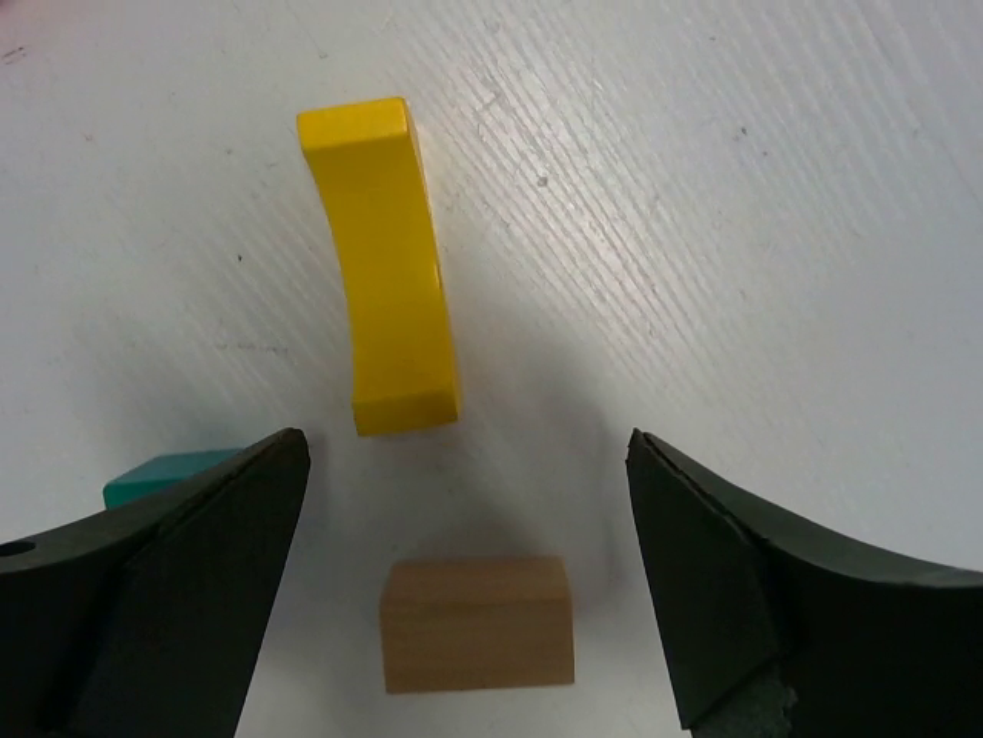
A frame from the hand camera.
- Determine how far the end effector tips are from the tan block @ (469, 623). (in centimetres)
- I estimate 4.5 centimetres.
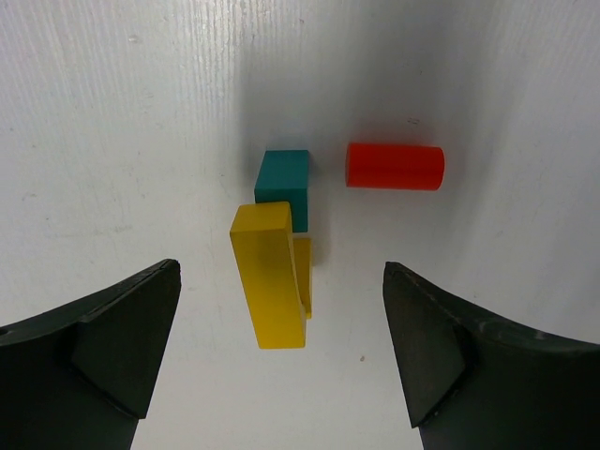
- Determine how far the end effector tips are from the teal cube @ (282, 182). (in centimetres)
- I estimate 4.9 centimetres.
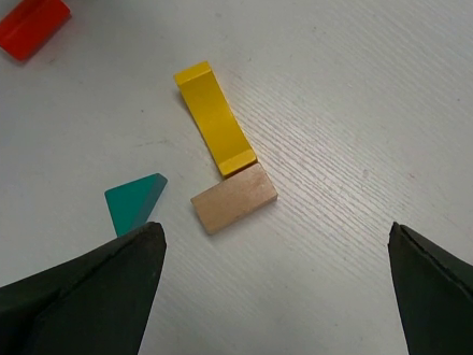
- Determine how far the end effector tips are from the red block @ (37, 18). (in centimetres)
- I estimate 25.0 centimetres.
